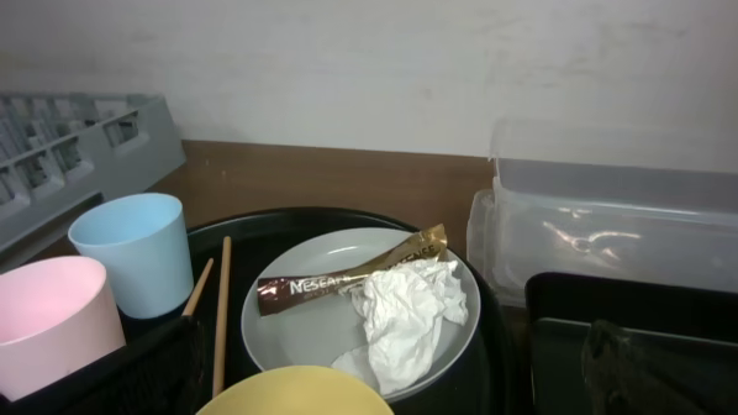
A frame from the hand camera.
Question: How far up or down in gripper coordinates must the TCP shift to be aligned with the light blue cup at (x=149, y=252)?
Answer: Down by 0.094 m

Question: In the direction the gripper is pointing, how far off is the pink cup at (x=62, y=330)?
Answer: 0.094 m

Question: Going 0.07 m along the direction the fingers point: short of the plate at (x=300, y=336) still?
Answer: Yes

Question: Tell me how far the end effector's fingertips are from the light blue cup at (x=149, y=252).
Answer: 0.272 m

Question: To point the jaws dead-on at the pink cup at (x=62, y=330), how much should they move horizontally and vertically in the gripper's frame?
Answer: Left by 0.182 m / down by 0.090 m

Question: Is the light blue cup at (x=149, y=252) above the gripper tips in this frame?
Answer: Yes

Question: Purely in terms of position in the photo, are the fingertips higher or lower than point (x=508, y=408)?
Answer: Higher

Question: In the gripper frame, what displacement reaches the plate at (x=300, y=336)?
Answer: Left by 0.072 m / down by 0.161 m / forward by 0.165 m

